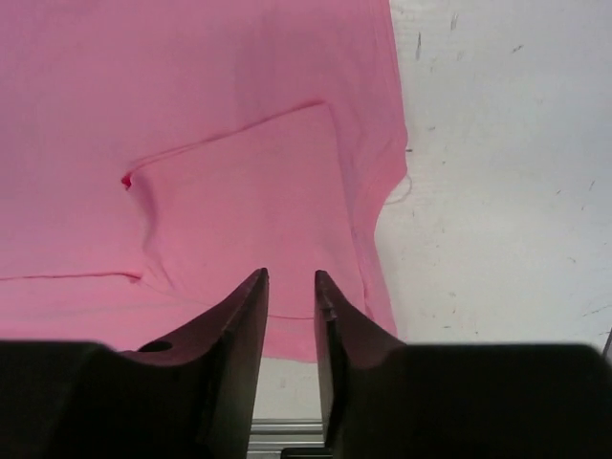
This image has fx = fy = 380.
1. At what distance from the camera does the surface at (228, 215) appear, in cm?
30.3 centimetres.
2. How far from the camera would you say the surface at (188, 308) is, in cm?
35.3 centimetres.
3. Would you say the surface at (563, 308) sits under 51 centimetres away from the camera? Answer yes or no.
Yes.
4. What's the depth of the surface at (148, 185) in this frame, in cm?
29.4 centimetres.
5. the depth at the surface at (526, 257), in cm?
31.1 centimetres.
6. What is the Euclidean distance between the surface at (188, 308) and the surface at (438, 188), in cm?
24.6 centimetres.
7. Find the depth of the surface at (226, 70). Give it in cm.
25.4 centimetres.
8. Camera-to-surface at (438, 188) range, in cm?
28.7 centimetres.
